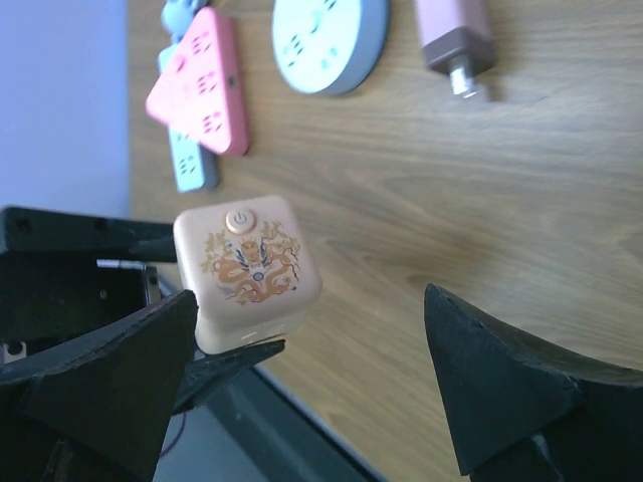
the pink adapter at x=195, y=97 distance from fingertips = 34.8 centimeters
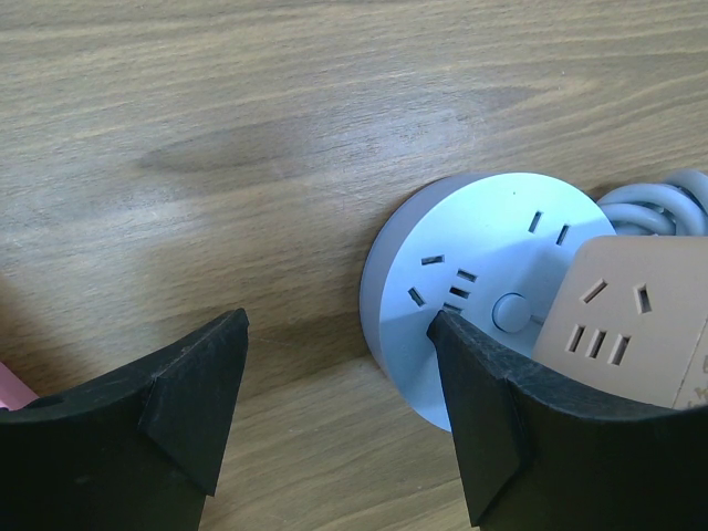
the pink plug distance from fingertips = 10.0 centimeters
